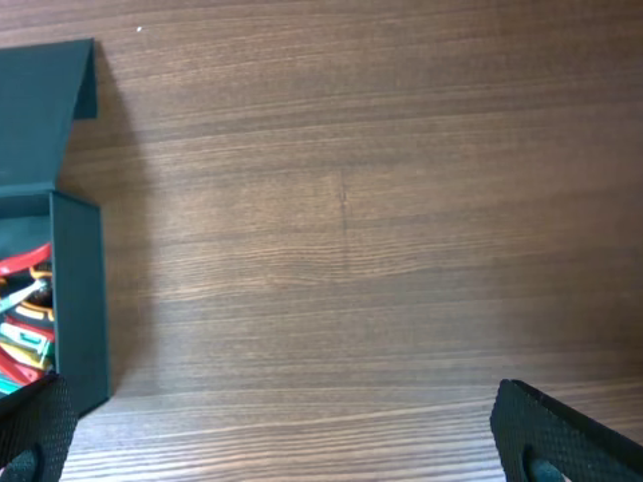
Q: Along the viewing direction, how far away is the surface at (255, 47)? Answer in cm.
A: 41.3 cm
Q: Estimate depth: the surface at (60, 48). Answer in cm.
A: 39.3 cm
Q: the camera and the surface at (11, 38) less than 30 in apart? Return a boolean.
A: True
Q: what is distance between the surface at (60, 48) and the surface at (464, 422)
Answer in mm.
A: 508 mm
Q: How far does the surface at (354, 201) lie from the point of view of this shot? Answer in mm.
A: 405 mm
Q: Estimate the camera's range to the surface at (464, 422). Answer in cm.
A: 39.2 cm
